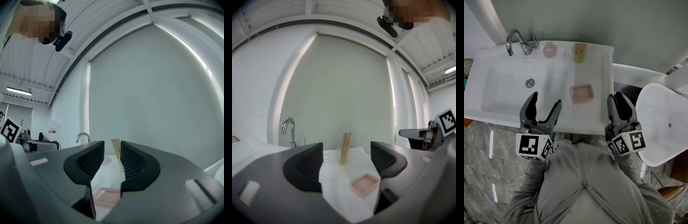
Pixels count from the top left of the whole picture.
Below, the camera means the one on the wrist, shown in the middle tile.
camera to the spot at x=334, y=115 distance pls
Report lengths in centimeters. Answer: approx. 62.5 centimeters
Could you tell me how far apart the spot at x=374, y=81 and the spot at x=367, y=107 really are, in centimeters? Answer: approx. 43.9 centimeters
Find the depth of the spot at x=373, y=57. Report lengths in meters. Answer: approx. 1.002 meters
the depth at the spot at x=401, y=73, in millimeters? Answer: approx. 925 millimeters
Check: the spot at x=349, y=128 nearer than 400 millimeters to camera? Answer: nope
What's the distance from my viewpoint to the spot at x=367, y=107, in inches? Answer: approx. 29.5 inches
